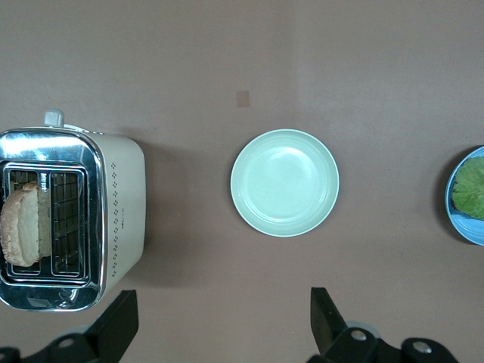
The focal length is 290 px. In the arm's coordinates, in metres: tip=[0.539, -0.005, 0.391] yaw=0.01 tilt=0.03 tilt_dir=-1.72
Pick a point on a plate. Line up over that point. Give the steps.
Plate: pixel (284, 179)
Going straight down, the gripper lands at: (240, 193)
Error right in the image ≈ 0.084 m
Error up in the image ≈ 0.023 m
Image right, in the arm's axes = (cos(yaw), sin(yaw)) = (cos(0.01), sin(0.01)) = (1.000, 0.010)
Image up, in the arm's axes = (-sin(yaw), cos(yaw)) = (-0.010, 1.000)
Move = error right × image right + error up × image up = 0.084 × (1.000, 0.010) + 0.023 × (-0.010, 1.000) = (0.084, 0.024) m
Target = tip + move = (0.539, -0.005) + (0.084, 0.024) = (0.623, 0.019) m
Distance to move = √(0.084² + 0.024²) = 0.087 m
Lined up before the move (within 0.02 m)? 0.087 ≥ 0.02, so no
